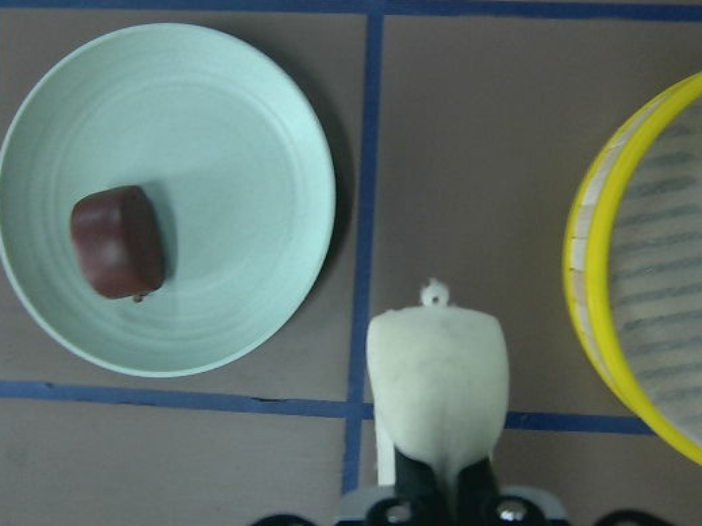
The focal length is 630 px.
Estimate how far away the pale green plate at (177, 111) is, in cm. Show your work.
Actual size ~ 19.9 cm
Edge pixels: (164, 25), (164, 375)
Size in pixels = 375 - 25 = 350 px
Depth = focal length * actual size / size in pixels = 630 * 19.9 / 350 = 35.8 cm
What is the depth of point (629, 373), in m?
0.30
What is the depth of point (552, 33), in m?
0.36
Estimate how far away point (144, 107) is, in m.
0.38
